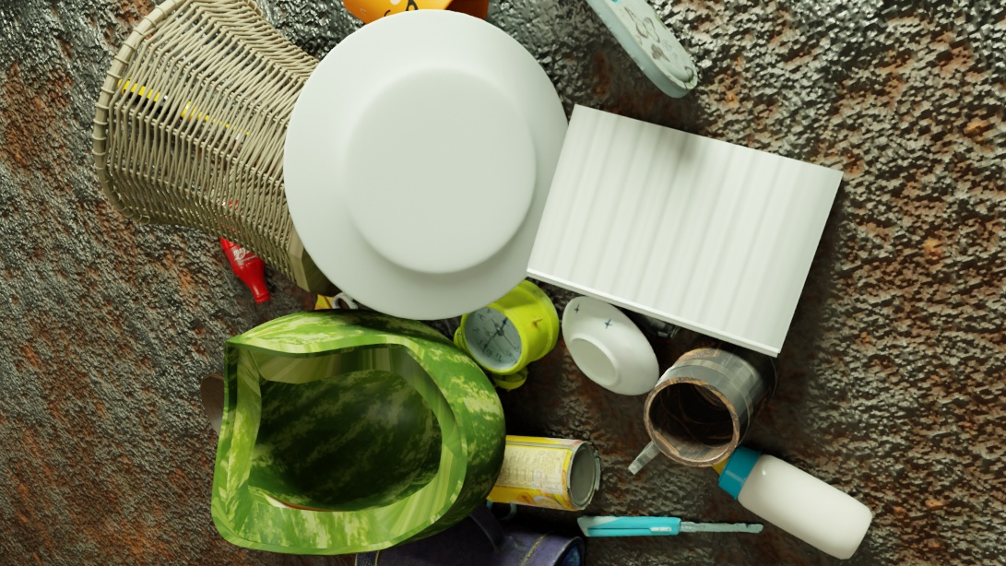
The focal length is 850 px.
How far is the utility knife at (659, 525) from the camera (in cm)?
79.4
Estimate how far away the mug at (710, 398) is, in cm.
68.0
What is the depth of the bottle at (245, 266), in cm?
94.2
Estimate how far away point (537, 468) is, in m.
0.782
